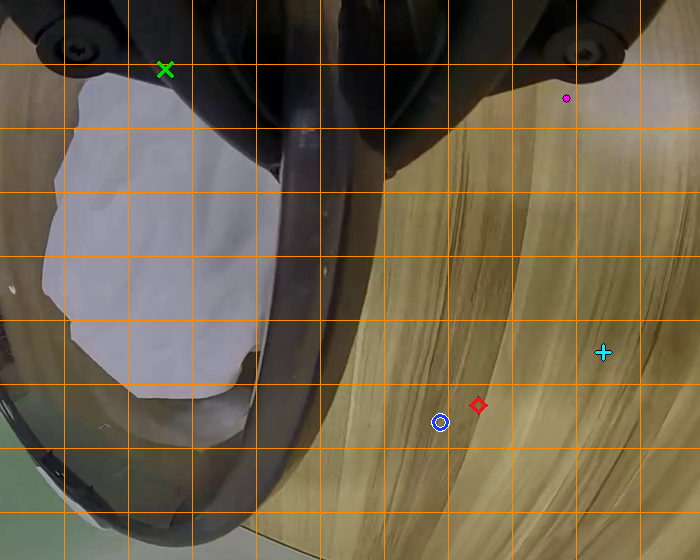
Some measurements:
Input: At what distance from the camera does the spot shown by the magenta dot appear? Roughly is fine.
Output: 157 mm
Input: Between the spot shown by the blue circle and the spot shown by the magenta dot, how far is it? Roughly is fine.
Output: 224 mm
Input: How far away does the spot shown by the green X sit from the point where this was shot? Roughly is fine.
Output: 51 mm
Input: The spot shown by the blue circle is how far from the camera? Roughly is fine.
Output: 220 mm
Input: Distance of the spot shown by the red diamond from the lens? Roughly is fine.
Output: 209 mm
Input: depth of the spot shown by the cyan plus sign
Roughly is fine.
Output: 175 mm
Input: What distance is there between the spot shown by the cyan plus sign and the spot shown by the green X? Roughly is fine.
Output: 242 mm
